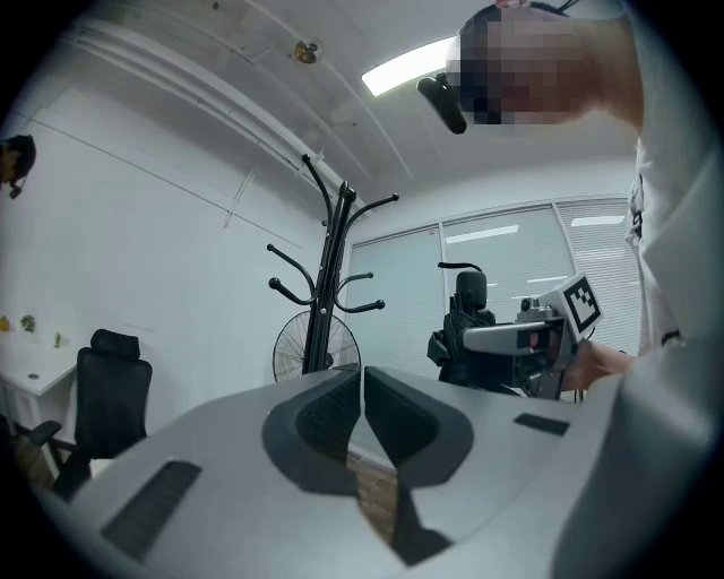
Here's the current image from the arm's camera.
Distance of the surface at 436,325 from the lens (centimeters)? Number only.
129.0
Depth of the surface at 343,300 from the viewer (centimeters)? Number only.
187.0
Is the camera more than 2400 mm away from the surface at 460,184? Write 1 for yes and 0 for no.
0
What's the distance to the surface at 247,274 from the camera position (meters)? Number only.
1.294
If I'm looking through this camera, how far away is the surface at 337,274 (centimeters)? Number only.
39.3
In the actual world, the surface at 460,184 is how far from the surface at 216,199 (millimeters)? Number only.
2310
